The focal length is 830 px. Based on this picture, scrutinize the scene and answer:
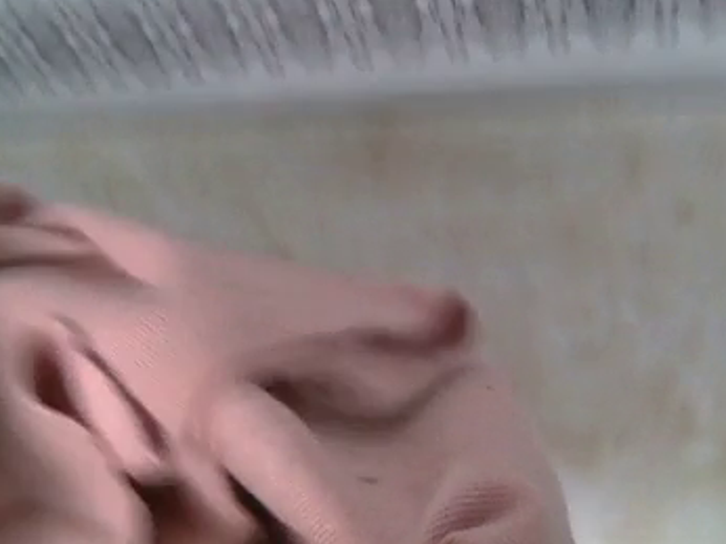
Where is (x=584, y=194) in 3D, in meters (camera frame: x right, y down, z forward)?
(0.121, -0.042, 0.447)

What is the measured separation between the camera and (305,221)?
49.8 centimetres

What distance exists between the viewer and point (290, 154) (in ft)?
1.749

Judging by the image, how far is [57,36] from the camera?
55.4 cm

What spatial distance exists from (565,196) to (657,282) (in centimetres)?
7.5

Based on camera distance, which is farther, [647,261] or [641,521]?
[647,261]

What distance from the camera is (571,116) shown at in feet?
1.575

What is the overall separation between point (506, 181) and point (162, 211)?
222 millimetres

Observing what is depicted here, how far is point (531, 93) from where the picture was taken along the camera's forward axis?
1.634 ft

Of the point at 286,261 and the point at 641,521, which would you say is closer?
the point at 641,521

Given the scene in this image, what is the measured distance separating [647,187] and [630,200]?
12mm

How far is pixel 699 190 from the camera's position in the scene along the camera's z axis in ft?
1.397

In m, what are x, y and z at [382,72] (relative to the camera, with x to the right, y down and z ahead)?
(0.013, -0.122, 0.519)

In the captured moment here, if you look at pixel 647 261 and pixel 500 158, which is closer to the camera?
pixel 647 261

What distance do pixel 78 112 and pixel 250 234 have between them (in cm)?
19.6

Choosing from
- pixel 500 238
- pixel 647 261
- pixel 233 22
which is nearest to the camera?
pixel 647 261

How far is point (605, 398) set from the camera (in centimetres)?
37.8

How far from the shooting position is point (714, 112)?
17.75 inches

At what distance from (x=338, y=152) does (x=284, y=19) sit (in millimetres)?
83

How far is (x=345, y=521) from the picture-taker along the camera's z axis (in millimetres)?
101

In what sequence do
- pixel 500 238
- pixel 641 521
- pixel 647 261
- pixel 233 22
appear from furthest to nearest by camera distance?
pixel 233 22 → pixel 500 238 → pixel 647 261 → pixel 641 521

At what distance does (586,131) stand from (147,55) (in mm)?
284

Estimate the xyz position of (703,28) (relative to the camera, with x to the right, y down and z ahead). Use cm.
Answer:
(18.4, -13.1, 44.3)
